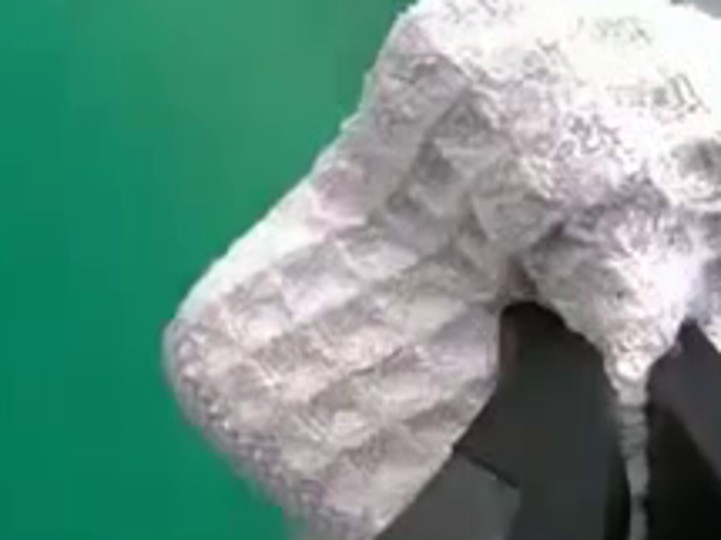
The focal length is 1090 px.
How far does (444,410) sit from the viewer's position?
4.29 inches

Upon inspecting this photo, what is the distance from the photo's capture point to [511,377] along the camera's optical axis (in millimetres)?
88

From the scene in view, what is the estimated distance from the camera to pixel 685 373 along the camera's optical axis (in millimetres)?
87

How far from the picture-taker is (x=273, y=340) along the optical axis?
0.12 meters

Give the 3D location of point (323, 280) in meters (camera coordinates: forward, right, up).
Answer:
(0.114, -0.003, -0.001)

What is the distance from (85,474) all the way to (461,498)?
0.752 ft

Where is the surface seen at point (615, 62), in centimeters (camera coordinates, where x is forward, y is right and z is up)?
(10.2, 2.5, 2.0)

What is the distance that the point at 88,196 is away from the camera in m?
0.29

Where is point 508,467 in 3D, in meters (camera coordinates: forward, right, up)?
(0.073, 0.010, -0.013)

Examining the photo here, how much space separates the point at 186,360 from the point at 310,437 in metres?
0.02

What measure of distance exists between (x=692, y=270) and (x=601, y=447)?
0.110ft

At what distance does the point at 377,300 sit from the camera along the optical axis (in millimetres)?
112

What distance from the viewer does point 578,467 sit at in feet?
0.24

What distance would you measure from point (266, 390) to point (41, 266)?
0.19 meters

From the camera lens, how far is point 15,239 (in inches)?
11.76

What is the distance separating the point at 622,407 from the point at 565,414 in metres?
0.01

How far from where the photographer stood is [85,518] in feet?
0.92
